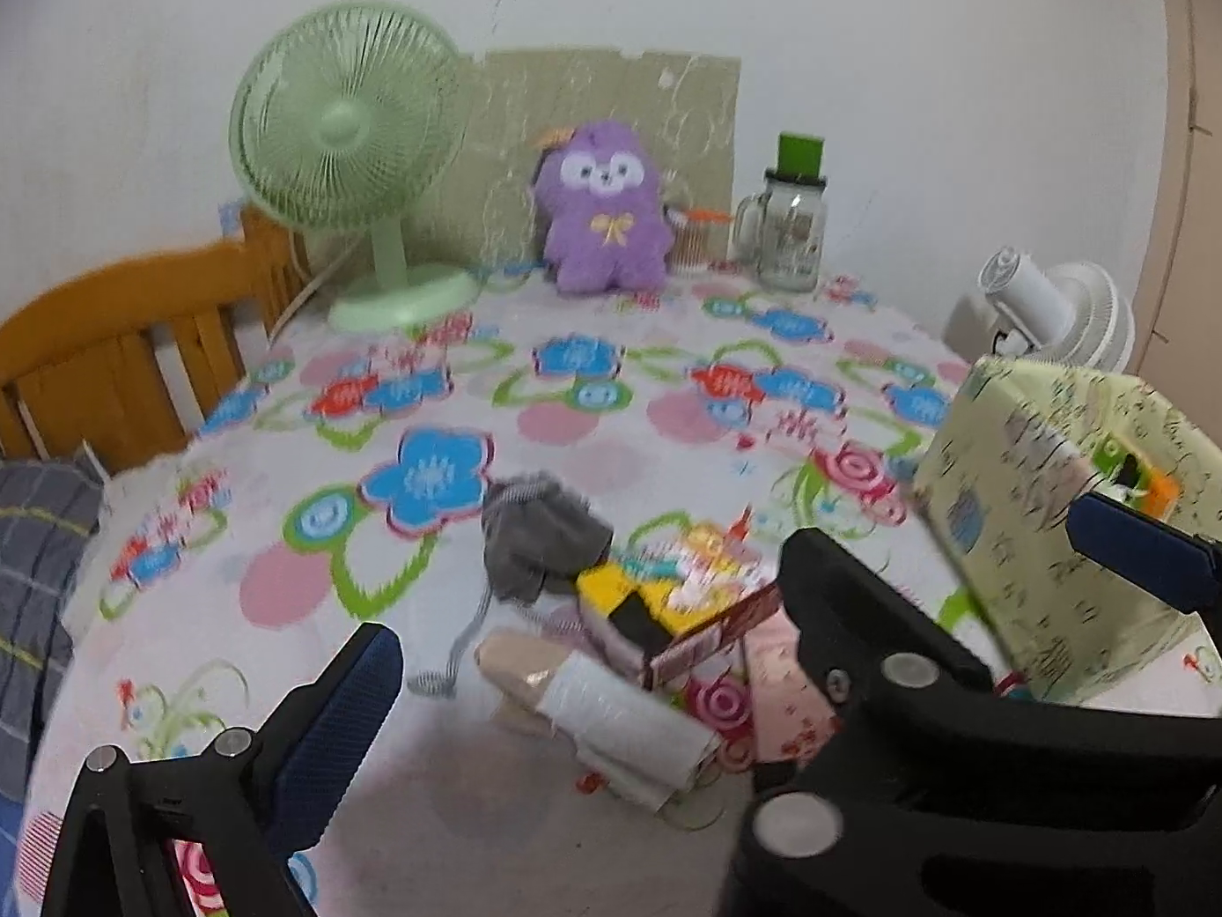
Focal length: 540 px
- Drawing a vertical line through the purple plush, how many of the green desk fan and the purple plush lie strictly to its left in the picture: one or none?
= one
- With only leftward moves allowed in the camera's view, which of the purple plush or the green desk fan should be moved to close the gap between them?
= the purple plush
- Should the robot plan a wider path for the grey cloth at pixel column 538, row 541 than for the purple plush?
= no
